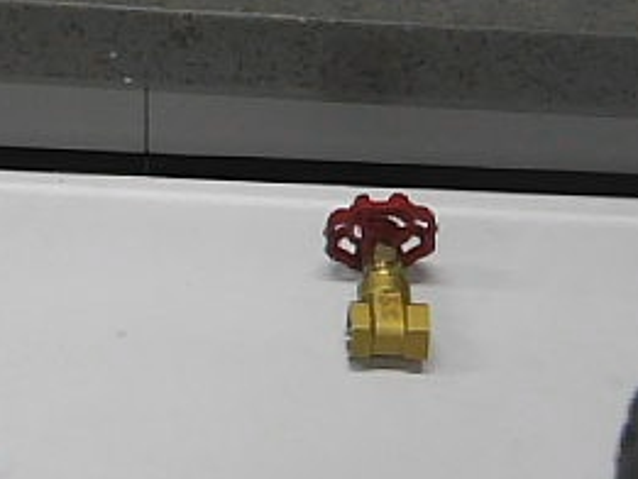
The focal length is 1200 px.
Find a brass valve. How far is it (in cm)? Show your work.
Position in the image: (377, 238)
Opposite edges: (380, 201), (380, 358)
Size in pixels = 358 - 201 = 157 px
Actual size ≈ 7.2 cm
Depth = focal length · actual size / size in pixels = 1200 · 7.2 / 157 = 55.0 cm
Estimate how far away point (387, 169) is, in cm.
61.9
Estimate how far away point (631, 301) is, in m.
0.56
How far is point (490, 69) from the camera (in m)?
0.57
